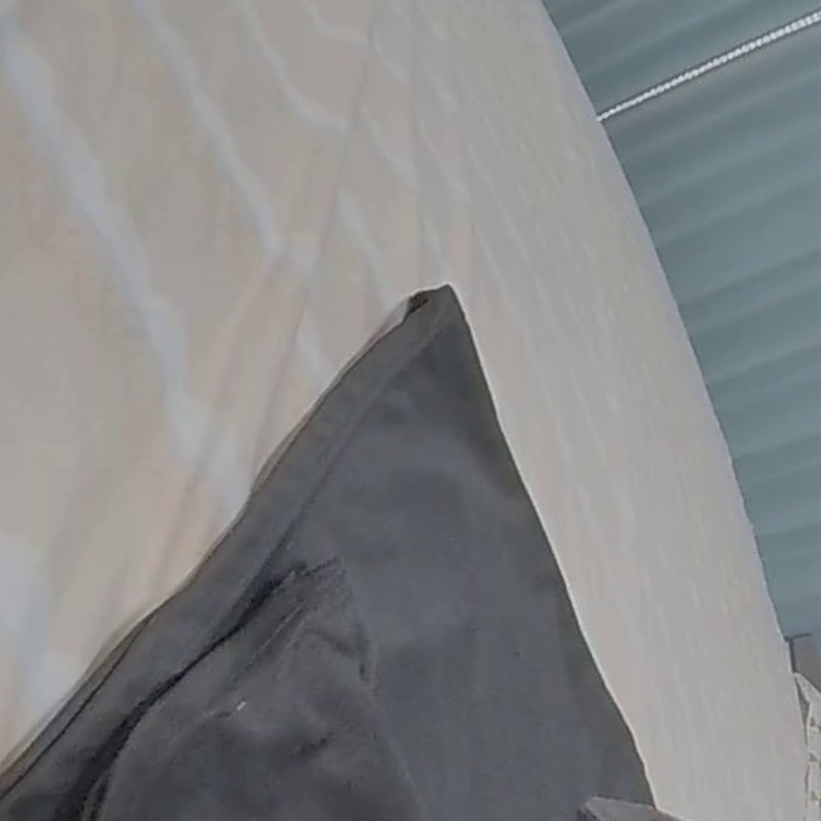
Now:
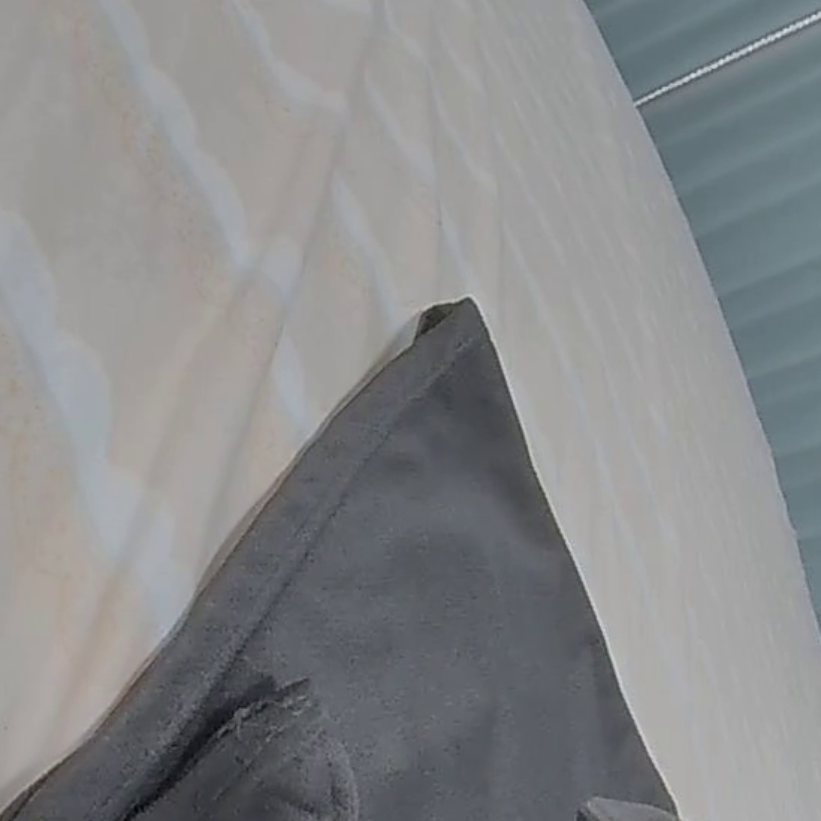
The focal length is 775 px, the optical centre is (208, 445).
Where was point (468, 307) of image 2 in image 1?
[447, 293]
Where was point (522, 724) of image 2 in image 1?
[497, 636]
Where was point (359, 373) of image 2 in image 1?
[362, 342]
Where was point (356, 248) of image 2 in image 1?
[358, 243]
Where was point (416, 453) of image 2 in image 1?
[406, 407]
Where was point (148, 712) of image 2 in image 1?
[226, 570]
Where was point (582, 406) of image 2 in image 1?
[546, 386]
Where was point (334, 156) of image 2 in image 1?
[339, 167]
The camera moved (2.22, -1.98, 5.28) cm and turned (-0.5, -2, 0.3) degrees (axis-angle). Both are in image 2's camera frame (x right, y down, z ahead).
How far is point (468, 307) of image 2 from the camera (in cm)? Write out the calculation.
Same point in image 1: (447, 293)
Lens distortion: too large to triangulate
Depth by eye: about 26.0 cm
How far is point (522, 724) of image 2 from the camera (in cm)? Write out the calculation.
Same point in image 1: (497, 636)
Lens distortion: too large to triangulate
Depth by eye: about 24.1 cm
